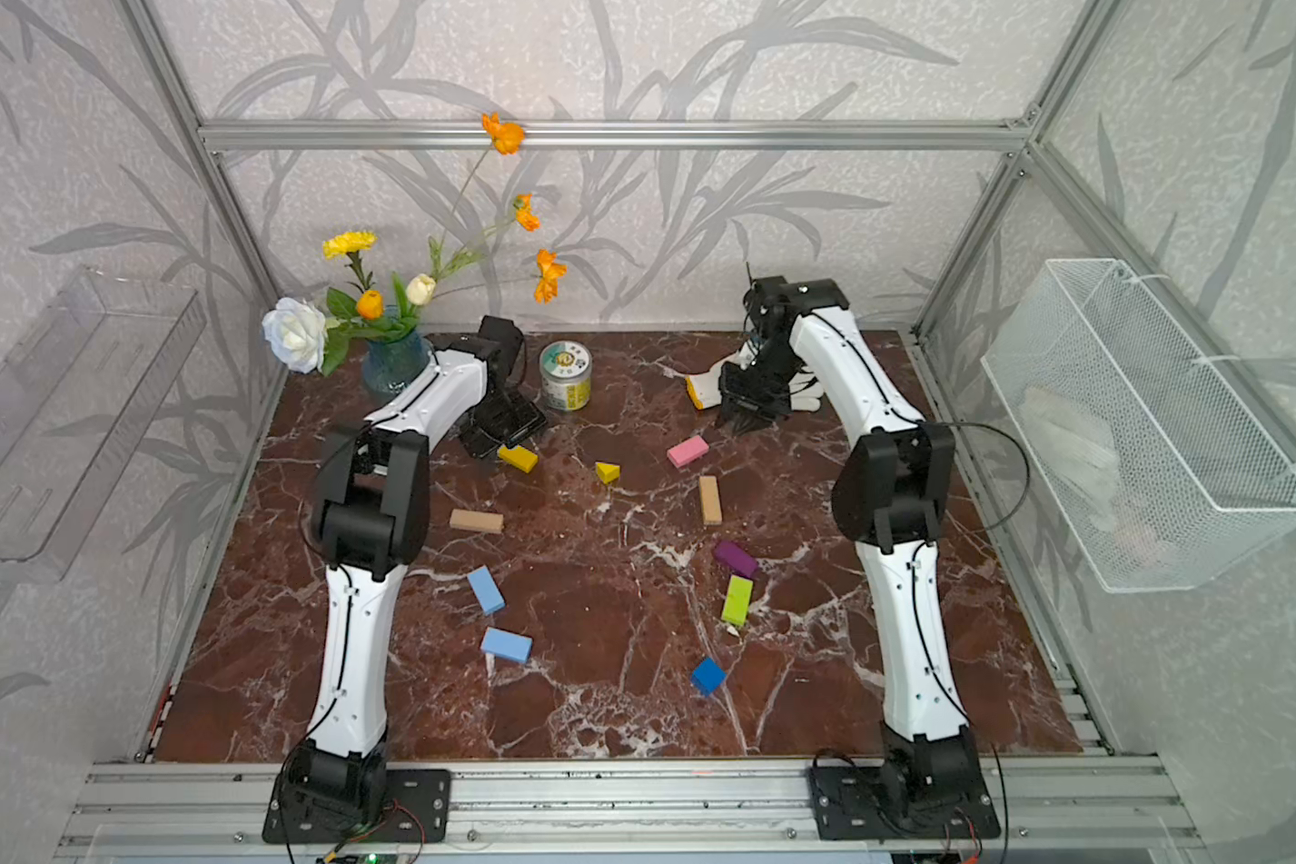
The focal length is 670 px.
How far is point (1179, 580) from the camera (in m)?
0.713
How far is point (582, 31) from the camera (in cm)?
87.8
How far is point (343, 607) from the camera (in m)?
0.625
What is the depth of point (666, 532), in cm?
97.8
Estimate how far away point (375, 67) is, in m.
0.910
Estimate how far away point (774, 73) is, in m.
0.920
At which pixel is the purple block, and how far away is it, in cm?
(739, 558), 94.8 cm
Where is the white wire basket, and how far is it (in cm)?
(1160, 455), 63.3 cm
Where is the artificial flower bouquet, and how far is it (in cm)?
(301, 334), 76.0 cm
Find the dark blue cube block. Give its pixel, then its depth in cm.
(707, 676), 84.2 cm
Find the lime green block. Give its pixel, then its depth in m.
(736, 608), 0.894 m
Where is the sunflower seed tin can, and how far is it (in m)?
(568, 365), 1.070 m
